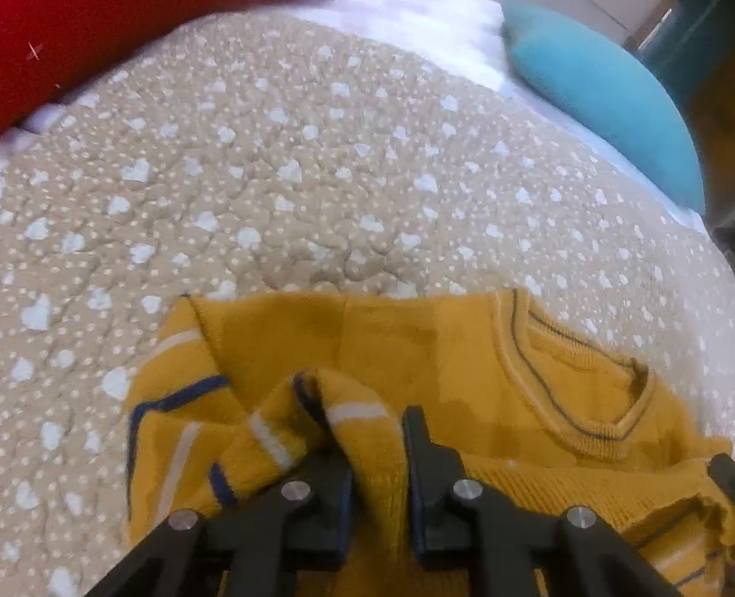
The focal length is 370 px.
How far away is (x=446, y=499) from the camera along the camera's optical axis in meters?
0.07

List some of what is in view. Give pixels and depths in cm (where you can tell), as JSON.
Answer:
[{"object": "long red cushion", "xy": [55, 20]}, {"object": "turquoise pillow", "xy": [608, 93], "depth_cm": 39.0}]

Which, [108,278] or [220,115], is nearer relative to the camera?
[108,278]

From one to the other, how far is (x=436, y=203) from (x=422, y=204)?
0.038 feet

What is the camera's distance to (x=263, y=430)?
9.8 centimetres

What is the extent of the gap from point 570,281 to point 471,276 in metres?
0.09

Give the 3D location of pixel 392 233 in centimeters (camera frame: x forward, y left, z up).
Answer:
(20.9, -1.4, 3.7)

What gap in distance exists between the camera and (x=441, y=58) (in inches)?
15.74

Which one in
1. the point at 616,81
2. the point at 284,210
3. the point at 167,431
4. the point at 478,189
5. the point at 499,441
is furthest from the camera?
the point at 616,81

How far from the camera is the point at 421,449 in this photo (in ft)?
0.30

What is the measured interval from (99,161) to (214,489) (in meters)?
0.19

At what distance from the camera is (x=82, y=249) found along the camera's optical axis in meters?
0.14

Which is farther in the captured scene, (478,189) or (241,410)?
(478,189)

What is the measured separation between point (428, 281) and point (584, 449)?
0.425ft

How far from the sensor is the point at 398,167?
0.777ft

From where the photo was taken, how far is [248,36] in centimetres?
25.3

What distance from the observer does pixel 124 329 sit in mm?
135

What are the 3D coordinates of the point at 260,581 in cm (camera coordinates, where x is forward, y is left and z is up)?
(4.9, 1.9, -4.9)
